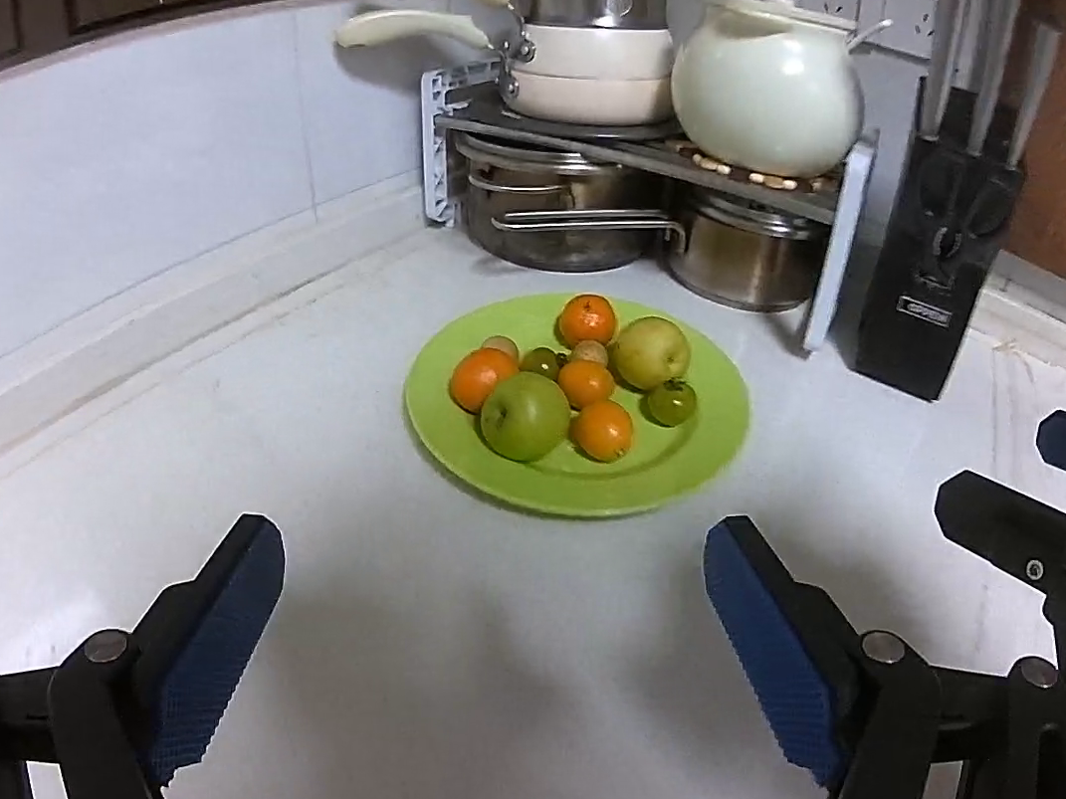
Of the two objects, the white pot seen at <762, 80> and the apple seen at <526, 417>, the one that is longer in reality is the white pot.
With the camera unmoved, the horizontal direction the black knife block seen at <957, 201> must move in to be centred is left.
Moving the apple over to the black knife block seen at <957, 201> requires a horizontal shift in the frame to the right.
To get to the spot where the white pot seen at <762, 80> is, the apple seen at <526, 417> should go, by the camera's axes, 16.6 cm to the right, 22.1 cm up and 3.1 cm forward.
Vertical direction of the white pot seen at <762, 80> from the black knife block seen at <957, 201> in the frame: up
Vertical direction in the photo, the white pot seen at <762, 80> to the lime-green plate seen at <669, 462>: down.
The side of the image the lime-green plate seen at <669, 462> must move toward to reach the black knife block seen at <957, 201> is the right.
